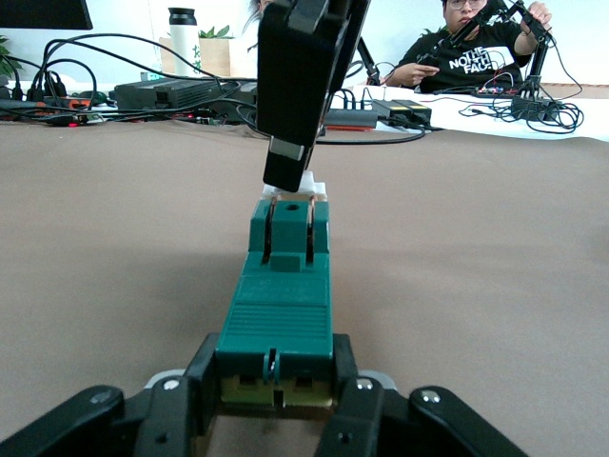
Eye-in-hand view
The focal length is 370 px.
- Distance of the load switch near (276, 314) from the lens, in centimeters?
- about 15.0 cm
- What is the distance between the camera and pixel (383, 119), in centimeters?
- about 68.1 cm
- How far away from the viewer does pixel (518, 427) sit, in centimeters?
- about 13.9 cm
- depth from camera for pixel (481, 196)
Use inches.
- about 14.0 in
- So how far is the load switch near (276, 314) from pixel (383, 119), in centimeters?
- about 60.4 cm
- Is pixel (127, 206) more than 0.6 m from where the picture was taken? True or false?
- false
